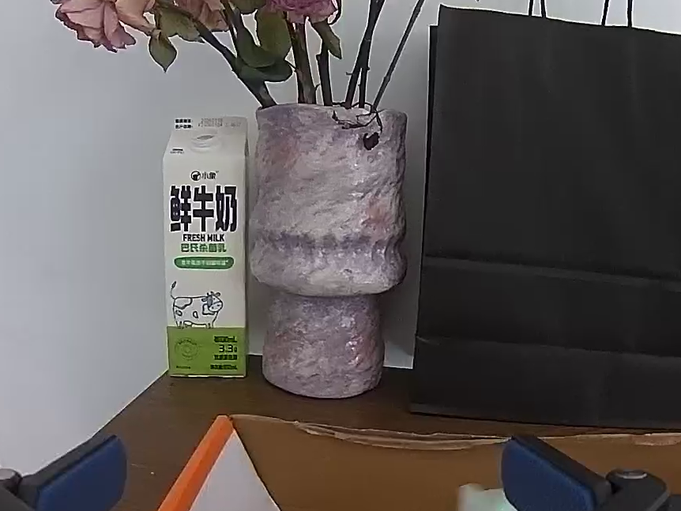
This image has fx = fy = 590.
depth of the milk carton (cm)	48.9
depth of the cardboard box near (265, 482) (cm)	31.2
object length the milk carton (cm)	23.2
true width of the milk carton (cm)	7.0
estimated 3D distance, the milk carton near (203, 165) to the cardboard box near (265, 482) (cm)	28.5
